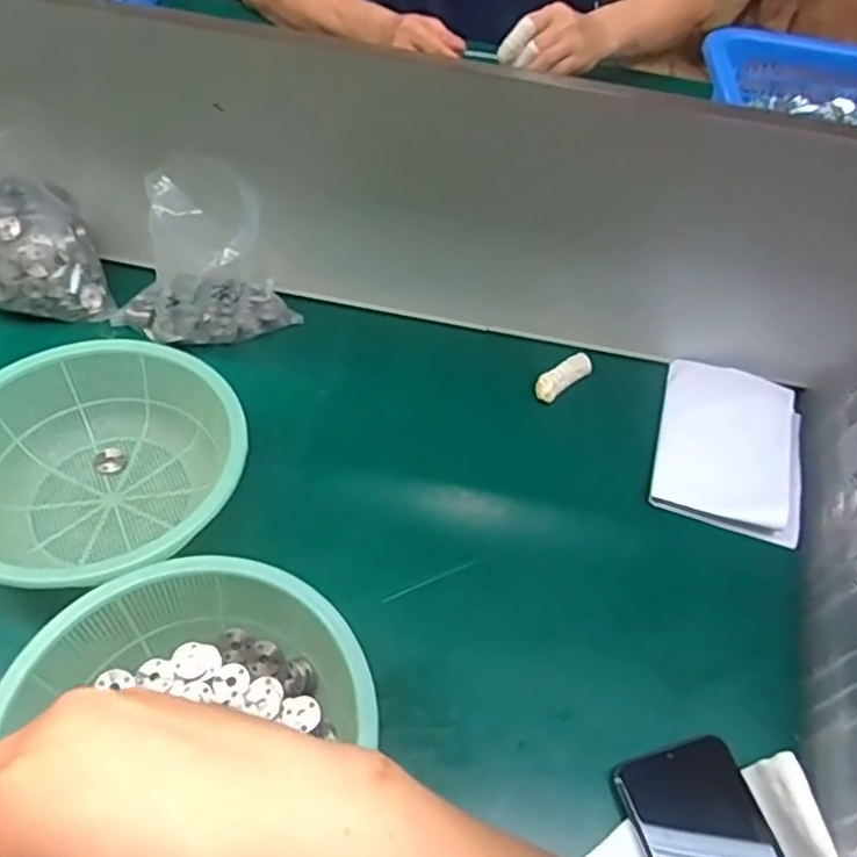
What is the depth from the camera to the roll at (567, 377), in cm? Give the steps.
Edges: (535, 396), (588, 356)
Physical span across the view ≈ 5.6 cm
Span in pixels = sqrt((588 - 535)^2 + (396 - 356)^2) = 66 px
Focal length ≈ 710 px
Distance from the camera = focal length * physical span / span in pixels = 710 * 5.6 / 66 = 60.2 cm
